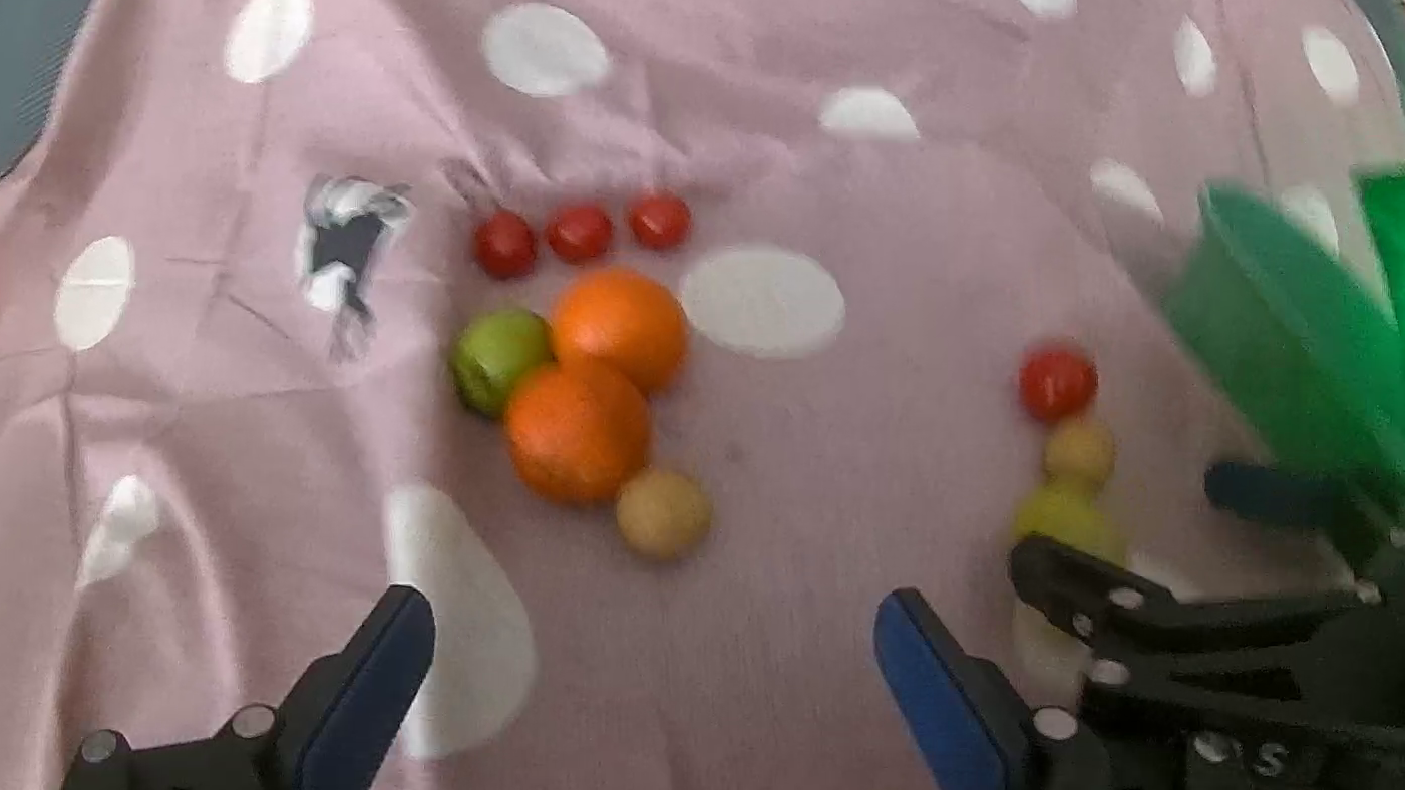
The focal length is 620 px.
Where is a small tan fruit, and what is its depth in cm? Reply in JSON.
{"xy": [661, 509], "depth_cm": 15.7}
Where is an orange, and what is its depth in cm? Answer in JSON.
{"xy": [572, 423], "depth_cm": 16.1}
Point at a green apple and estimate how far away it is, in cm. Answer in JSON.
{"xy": [499, 347], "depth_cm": 18.7}
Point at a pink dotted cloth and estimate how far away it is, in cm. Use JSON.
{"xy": [940, 52], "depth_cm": 29.6}
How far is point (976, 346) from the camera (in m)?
0.222
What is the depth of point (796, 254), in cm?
26.2
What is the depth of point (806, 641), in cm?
15.2
